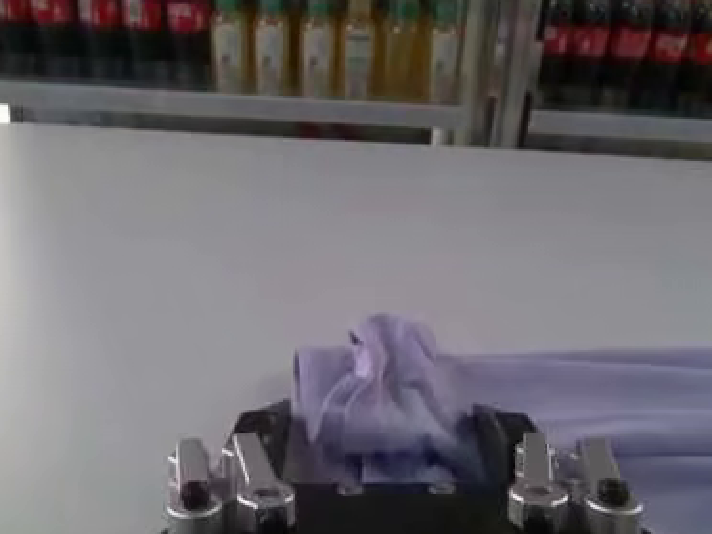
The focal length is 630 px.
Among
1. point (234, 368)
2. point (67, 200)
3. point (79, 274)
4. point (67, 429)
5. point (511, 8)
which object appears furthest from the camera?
point (511, 8)

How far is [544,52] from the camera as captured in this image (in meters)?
1.093

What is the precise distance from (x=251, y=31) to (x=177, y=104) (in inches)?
6.85

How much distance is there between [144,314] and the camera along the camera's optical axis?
0.999 ft

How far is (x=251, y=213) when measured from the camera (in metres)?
0.424

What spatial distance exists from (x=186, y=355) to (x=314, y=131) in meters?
1.087

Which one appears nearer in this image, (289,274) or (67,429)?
(67,429)

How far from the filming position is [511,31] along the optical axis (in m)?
0.960

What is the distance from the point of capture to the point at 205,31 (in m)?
1.040

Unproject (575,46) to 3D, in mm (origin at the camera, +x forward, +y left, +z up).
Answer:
(1097, -378, 379)

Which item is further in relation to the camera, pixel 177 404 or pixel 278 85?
pixel 278 85

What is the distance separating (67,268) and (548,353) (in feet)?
0.832

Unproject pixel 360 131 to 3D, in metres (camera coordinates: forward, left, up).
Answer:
(1.317, -0.009, 0.282)

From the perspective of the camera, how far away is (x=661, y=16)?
1.095 metres

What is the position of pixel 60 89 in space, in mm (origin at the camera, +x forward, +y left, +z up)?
(1029, 487, 293)

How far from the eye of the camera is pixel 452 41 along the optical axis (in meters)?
1.065

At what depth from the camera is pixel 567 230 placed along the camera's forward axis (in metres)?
0.440

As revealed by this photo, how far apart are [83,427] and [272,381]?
2.98 inches

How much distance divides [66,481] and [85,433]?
0.023 m

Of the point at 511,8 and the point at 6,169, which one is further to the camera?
the point at 511,8

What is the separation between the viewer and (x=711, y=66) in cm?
112.4

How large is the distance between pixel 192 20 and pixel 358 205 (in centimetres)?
72.9

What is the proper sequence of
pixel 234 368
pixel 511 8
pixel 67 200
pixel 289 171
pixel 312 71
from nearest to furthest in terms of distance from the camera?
pixel 234 368, pixel 67 200, pixel 289 171, pixel 511 8, pixel 312 71
